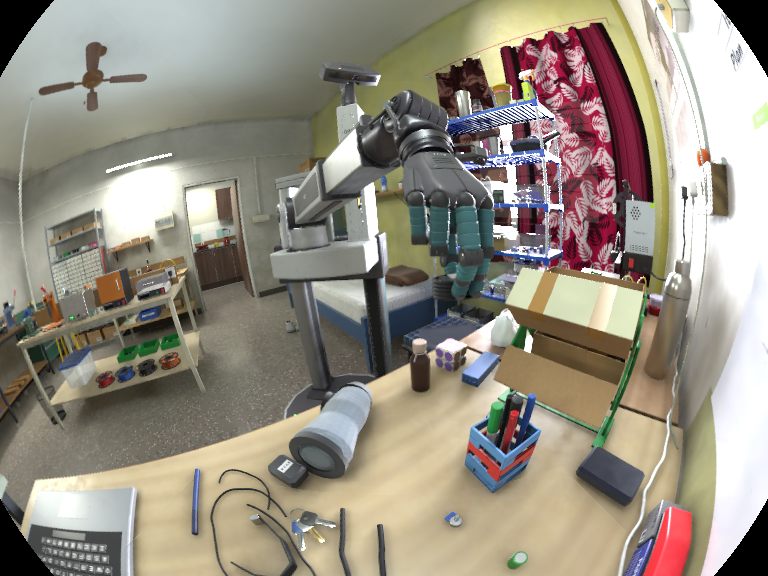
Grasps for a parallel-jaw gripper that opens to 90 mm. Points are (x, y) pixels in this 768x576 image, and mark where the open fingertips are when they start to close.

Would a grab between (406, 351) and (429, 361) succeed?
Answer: Yes

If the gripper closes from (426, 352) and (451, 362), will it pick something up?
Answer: No

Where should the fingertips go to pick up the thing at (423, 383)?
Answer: [[407, 356], [431, 355]]

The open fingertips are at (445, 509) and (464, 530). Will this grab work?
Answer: Yes

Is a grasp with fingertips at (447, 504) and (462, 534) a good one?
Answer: Yes

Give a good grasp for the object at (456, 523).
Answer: [[438, 505], [470, 535]]

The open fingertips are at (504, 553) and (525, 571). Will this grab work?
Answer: Yes

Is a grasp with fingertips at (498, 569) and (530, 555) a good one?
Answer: Yes

